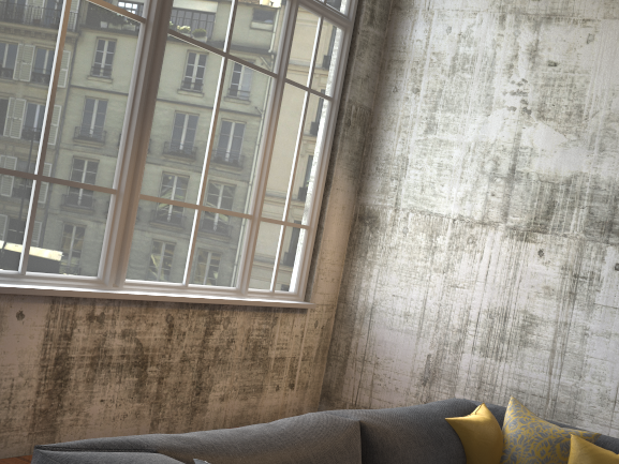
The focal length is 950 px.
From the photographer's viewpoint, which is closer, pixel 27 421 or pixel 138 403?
pixel 27 421

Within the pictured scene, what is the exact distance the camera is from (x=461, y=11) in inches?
302

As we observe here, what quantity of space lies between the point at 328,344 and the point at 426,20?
9.22 ft

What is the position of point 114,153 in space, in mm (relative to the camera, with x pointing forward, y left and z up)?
(5857, 1156, 462)

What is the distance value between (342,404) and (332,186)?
183cm

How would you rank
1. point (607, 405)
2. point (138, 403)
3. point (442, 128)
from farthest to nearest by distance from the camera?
point (442, 128) > point (607, 405) > point (138, 403)

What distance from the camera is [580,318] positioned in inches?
271

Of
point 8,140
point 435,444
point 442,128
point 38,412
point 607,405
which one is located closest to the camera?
point 435,444

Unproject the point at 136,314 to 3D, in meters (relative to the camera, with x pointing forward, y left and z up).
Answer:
(6.11, 1.08, -0.52)

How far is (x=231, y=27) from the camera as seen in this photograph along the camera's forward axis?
6538mm

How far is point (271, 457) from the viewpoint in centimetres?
321

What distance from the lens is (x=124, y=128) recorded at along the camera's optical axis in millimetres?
5898

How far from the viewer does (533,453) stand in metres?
4.27

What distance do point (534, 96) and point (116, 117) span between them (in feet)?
10.6

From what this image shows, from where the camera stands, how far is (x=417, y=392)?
7.56 m

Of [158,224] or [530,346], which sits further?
[530,346]

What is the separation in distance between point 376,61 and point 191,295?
271 cm

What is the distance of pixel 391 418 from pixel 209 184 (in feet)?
9.83

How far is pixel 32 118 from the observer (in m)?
5.34

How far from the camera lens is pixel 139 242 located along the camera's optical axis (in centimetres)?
614

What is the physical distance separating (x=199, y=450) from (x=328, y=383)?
5109mm

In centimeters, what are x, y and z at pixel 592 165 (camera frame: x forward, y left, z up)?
(696, -211, 50)

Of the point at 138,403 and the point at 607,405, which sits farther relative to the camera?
the point at 607,405
